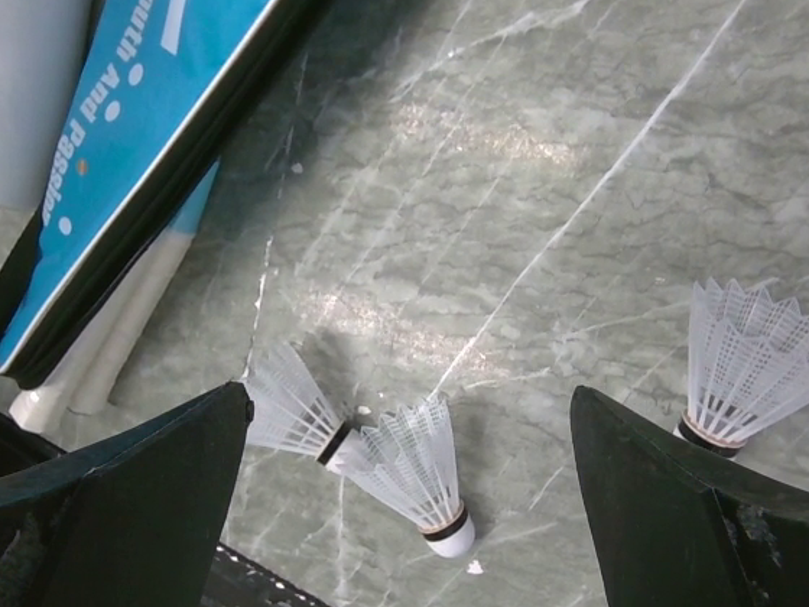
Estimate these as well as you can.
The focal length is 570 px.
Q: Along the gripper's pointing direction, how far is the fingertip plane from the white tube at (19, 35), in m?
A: Something like 0.254 metres.
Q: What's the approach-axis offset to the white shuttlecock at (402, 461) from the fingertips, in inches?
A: Roughly 1.7 inches ahead of the tips.
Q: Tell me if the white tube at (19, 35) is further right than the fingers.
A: no
